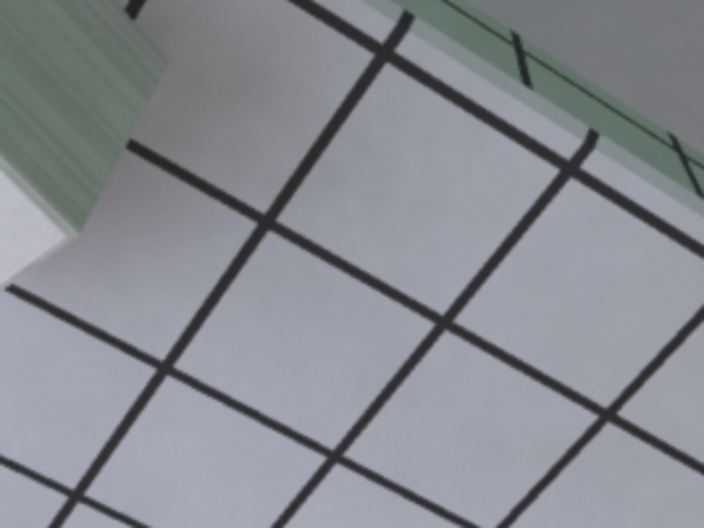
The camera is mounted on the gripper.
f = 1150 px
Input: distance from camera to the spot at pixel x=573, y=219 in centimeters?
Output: 18.7 centimeters
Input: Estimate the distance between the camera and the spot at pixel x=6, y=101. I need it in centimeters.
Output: 13.1 centimeters
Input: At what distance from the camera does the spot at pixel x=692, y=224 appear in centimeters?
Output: 18.7 centimeters
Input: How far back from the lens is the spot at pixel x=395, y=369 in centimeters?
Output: 20.4 centimeters
